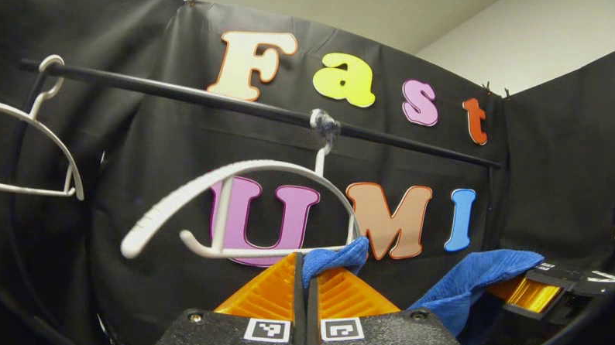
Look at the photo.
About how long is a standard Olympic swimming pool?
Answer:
A standard Olympic swimming pool is 50 metres long.
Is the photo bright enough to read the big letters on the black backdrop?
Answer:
Yes, the lighting is good enough to read the big colourful letters clearly.
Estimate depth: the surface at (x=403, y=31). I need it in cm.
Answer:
176
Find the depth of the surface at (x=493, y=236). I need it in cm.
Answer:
68
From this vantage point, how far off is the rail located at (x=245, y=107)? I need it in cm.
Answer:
25
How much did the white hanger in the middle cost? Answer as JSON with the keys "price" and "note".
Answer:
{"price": null, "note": "The price can't be told from the photo."}
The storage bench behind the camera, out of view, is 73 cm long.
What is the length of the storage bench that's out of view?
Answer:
The storage bench is 73 cm long.
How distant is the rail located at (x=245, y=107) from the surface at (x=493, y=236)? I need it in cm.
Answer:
93
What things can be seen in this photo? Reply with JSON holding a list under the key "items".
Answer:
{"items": ["white hangers", "black rail", "colourful letters", "black backdrop", "orange gripper fingers", "blue cloth-like material", "black and white square markers"]}
